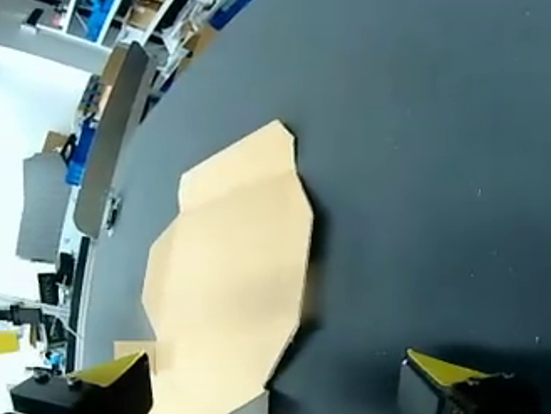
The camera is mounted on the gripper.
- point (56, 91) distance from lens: 10 feet
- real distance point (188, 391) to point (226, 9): 9 feet
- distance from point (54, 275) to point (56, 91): 9 feet
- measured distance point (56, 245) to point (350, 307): 11 feet
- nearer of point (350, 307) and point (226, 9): Point (350, 307)
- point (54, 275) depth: 4 feet
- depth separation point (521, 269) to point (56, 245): 8 feet
